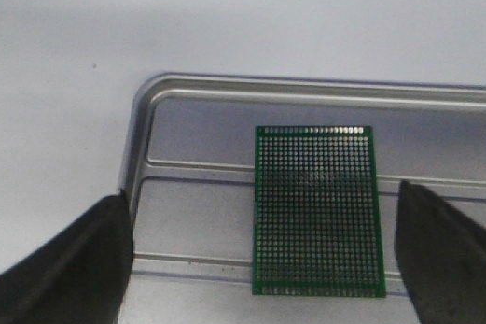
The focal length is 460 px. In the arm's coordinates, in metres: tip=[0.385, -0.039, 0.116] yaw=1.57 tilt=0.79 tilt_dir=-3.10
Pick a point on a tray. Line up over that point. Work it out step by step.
Tray: at (479, 146)
Spot straight below the gripper: (275, 264)
Gap right in the image: about 0.104 m
Gap up in the image: about 0.054 m
Image right, in the arm's axes = (cos(yaw), sin(yaw)) = (cos(1.57), sin(1.57)) = (0.001, 1.000)
Image up, in the arm's axes = (-sin(yaw), cos(yaw)) = (-1.000, 0.001)
Move = gap right * image right + gap up * image up = 0.104 * (0.001, 1.000) + 0.054 * (-1.000, 0.001) = (-0.054, 0.104) m
New position = tip + move = (0.385, -0.039) + (-0.054, 0.104) = (0.331, 0.065) m
Distance to move = sqrt((-0.054)^2 + 0.104^2) = 0.117 m
Lined up before the move (within 0.02 m)? 0.117 >= 0.02, so no
